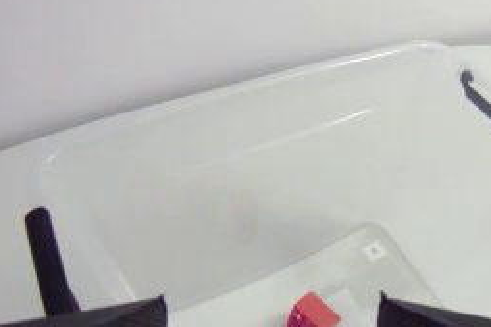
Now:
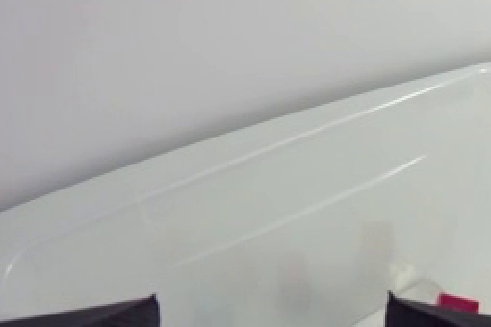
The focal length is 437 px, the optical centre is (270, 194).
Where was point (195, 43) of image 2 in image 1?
[177, 7]
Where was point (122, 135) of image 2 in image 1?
[104, 87]
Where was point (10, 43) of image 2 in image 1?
out of view
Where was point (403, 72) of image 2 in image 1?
[363, 48]
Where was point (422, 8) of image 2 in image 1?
out of view
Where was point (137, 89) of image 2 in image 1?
[122, 45]
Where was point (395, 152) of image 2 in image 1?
[343, 104]
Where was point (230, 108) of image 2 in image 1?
[203, 69]
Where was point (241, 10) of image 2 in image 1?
out of view
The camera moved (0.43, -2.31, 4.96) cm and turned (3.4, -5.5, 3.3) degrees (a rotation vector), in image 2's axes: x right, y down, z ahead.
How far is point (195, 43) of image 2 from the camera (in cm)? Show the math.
Match in image 1: (177, 7)
Lens distortion: too large to triangulate
Depth ≈ 39.0 cm
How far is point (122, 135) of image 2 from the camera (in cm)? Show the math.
Match in image 1: (104, 87)
Lens distortion: too large to triangulate
Depth ≈ 42.6 cm
